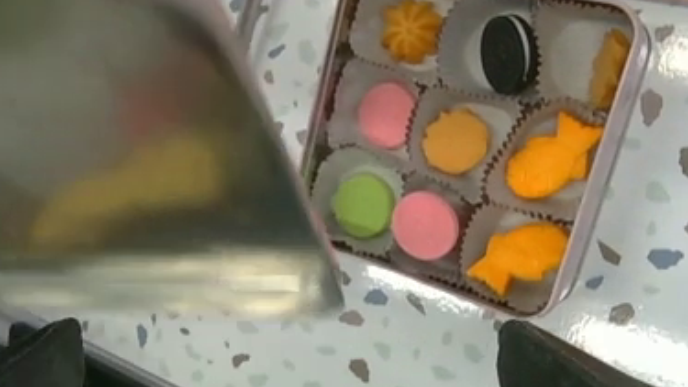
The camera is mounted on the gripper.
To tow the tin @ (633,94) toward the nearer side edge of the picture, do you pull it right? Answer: yes
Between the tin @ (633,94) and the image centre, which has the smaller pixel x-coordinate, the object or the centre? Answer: the centre
